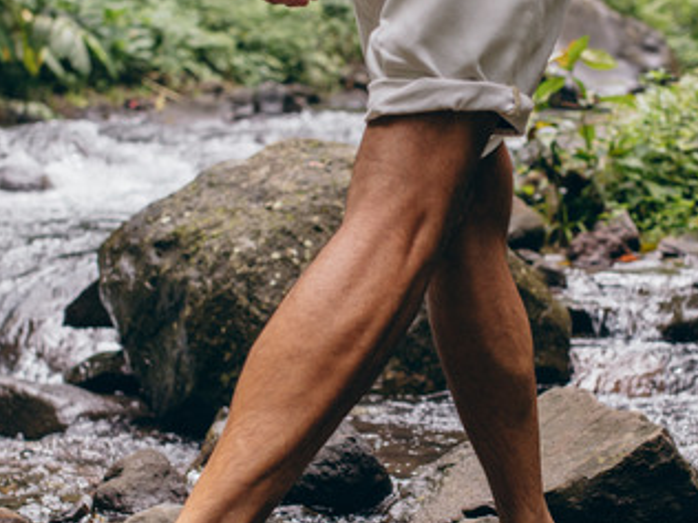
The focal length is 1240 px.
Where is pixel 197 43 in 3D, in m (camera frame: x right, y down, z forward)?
(-1.44, -2.11, 11.90)

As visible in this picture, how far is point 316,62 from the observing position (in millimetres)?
12408

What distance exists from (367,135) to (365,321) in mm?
243

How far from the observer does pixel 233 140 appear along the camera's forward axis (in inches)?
357

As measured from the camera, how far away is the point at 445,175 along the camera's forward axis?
1.62 m

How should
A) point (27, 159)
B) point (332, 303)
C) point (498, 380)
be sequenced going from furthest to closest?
point (27, 159), point (498, 380), point (332, 303)

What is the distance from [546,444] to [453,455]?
0.23 m

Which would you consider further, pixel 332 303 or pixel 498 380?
pixel 498 380

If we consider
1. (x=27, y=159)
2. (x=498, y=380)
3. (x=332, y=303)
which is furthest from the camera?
(x=27, y=159)

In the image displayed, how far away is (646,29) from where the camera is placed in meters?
14.0

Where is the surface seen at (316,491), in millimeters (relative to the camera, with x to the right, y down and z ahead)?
(-65, 494, 2772)

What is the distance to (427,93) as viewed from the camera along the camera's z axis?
1.58 meters

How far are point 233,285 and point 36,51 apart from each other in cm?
702

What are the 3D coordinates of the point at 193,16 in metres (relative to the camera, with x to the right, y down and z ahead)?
(-1.56, -2.49, 12.47)

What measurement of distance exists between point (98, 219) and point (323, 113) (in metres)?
4.71

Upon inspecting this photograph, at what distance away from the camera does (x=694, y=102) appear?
6.34 metres

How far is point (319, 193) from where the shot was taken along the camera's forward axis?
12.9 feet

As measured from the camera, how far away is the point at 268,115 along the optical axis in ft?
35.0

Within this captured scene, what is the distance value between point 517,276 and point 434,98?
2.31 m

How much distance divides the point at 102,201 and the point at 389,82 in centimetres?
554

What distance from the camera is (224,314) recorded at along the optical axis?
3.57 metres
